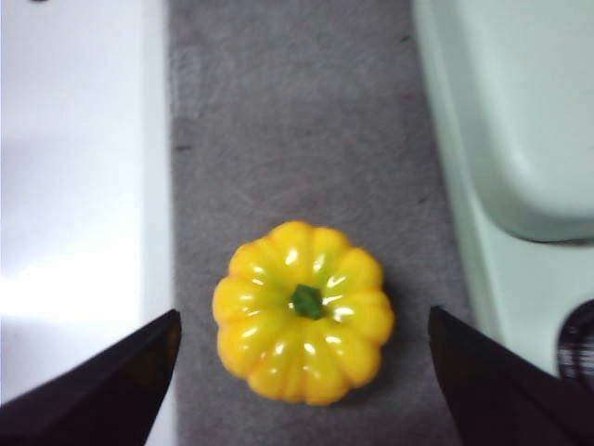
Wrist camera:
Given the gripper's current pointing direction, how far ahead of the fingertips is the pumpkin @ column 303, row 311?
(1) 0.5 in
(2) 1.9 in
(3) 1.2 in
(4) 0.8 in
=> 3
